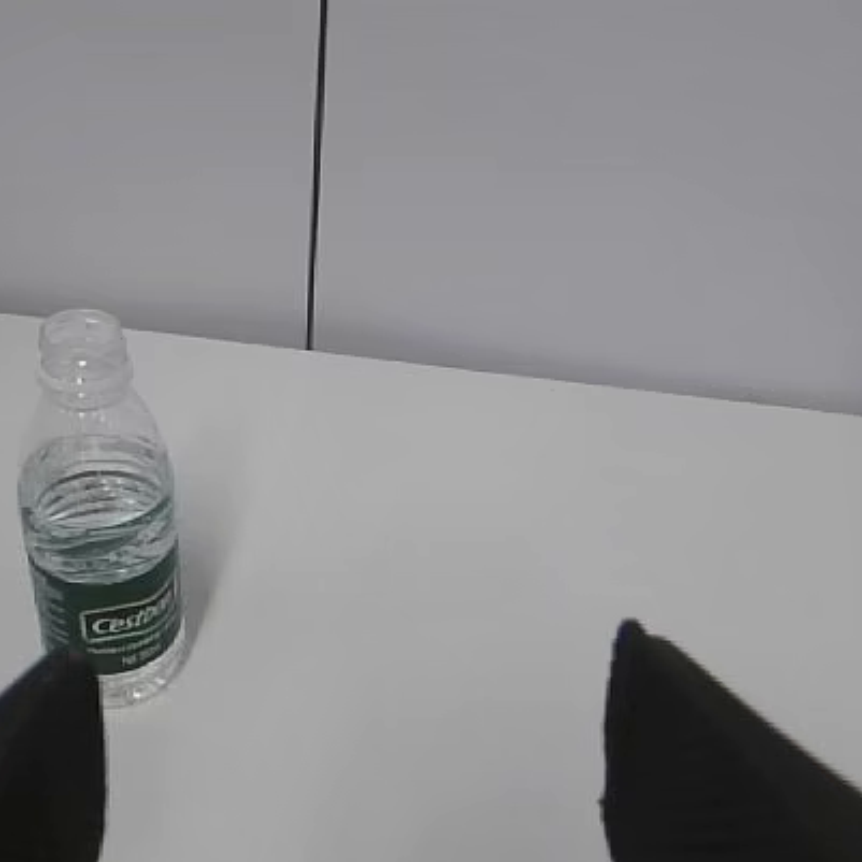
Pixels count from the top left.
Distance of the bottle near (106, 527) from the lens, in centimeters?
40.2
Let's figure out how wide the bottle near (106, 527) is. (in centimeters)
5.9
